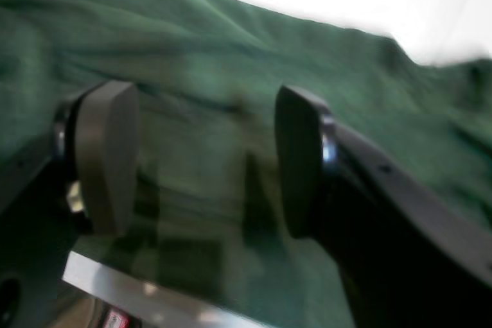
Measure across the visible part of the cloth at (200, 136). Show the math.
True span ~ 17.8 cm
Edge pixels: (162, 285), (236, 1)
Span in pixels = sqrt((236 - 162)**2 + (285 - 1)**2) = 293 px
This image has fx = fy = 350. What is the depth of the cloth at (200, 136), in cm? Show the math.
Depth = focal length * true span / span in pixels = 350 * 17.8 / 293 = 21.3 cm
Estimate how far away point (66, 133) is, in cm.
8.7
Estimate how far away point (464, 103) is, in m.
0.19
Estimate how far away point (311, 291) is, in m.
0.20
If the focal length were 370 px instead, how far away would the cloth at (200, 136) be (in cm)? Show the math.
Depth = focal length * true span / span in pixels = 370 * 17.8 / 293 = 22.5 cm
